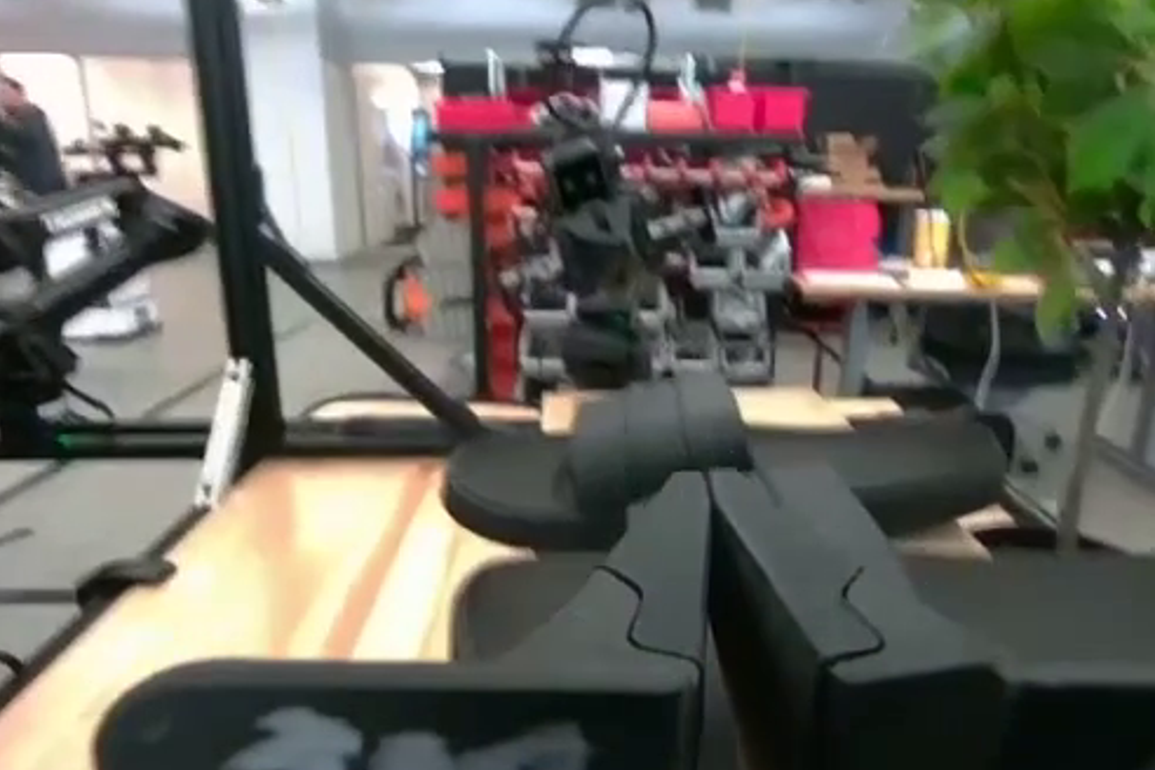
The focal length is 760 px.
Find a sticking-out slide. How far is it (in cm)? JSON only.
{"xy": [538, 489], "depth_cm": 32.4}
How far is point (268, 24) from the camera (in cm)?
438.9
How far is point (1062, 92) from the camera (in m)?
0.301
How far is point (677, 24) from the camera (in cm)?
449.9
